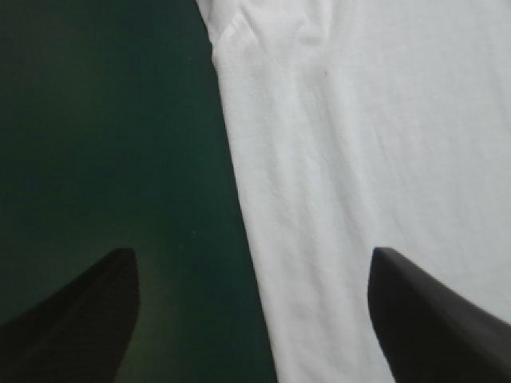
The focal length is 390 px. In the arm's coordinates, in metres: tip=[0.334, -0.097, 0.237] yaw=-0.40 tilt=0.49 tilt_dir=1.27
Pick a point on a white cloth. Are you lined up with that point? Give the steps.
White cloth: pixel (368, 107)
Where the gripper would land: (267, 244)
Offset right in the picture ≈ 0.076 m
Offset up in the picture ≈ 0.095 m
Picture right, in the arm's axes = (cos(yaw), sin(yaw)) = (cos(-0.40), sin(-0.40)) = (0.921, -0.389)
Picture up, in the arm's axes = (-sin(yaw), cos(yaw)) = (0.389, 0.921)
Move = offset right * picture right + offset up * picture up = 0.076 * (0.921, -0.389) + 0.095 * (0.389, 0.921) = (0.107, 0.058) m
New position = tip + move = (0.334, -0.097) + (0.107, 0.058) = (0.441, -0.039) m
Distance to move = sqrt(0.107^2 + 0.058^2) = 0.122 m
Lined up (within 0.02 m)? 0.122 >= 0.02, so no
